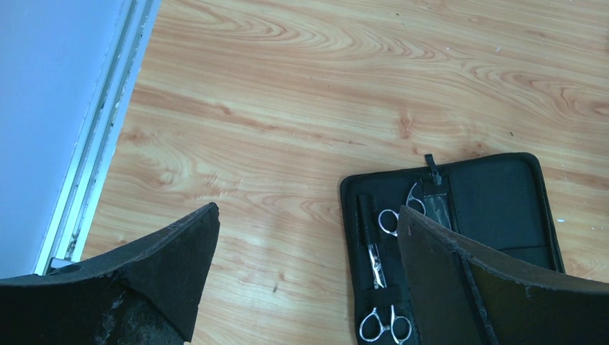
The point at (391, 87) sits 37.3 cm from the camera.
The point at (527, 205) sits 32.0 cm from the camera.
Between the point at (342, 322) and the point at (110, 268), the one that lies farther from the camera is the point at (342, 322).
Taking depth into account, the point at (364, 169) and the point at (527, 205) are 17.3 cm apart.
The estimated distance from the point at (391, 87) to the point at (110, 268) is 35.6 cm.
